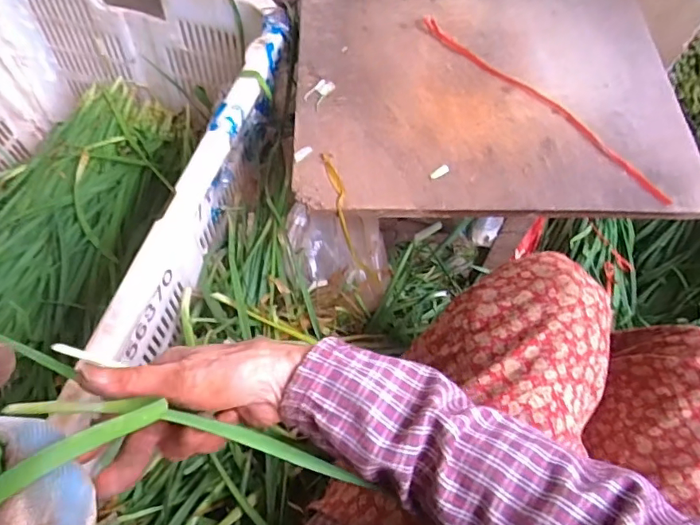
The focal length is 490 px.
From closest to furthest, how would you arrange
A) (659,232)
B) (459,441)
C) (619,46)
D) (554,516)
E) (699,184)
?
(554,516), (459,441), (699,184), (619,46), (659,232)

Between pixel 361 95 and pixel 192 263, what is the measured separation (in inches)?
10.60

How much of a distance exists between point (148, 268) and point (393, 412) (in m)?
0.29

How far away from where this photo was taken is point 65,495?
0.685 ft

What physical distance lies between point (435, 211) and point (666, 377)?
10.74 inches

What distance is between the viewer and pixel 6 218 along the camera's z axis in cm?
67.7

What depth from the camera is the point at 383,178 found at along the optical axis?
1.601 feet

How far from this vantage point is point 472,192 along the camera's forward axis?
477 mm

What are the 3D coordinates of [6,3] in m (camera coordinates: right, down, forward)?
(-0.484, -0.365, 0.720)

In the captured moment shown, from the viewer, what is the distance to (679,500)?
39.2cm

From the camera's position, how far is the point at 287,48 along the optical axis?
0.61 metres

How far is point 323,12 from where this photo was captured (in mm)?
598

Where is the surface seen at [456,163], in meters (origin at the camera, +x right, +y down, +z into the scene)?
(0.108, -0.100, 0.497)

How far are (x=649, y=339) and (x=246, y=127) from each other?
51.2 centimetres

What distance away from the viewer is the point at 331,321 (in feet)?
1.91

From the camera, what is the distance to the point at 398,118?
52.1 centimetres

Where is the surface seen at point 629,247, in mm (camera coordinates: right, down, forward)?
(464, -24, 802)

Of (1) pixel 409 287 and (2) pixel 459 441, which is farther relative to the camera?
(1) pixel 409 287

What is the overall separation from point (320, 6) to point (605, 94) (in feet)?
1.14

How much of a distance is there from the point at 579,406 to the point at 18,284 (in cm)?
64.2

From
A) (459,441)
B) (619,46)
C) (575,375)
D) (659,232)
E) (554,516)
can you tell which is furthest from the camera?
(659,232)

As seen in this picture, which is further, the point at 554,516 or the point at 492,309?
the point at 492,309

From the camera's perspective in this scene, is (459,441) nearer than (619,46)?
Yes
